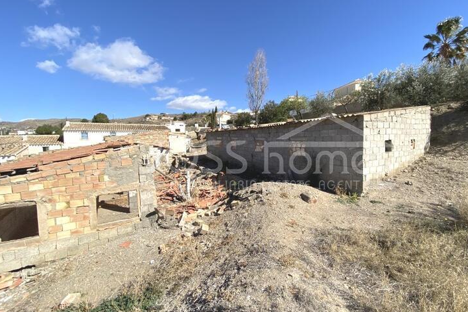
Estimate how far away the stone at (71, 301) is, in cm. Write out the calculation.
Opposite edges: (59, 303), (81, 296)
Actual size: about 40.6 cm
Apparent size = sqrt((81 - 59)^2 + (303 - 296)^2) = 23 px
Focal length: about 230 px
Distance = focal length * actual size / apparent size = 230 * 40.6 / 23 = 406.0 cm
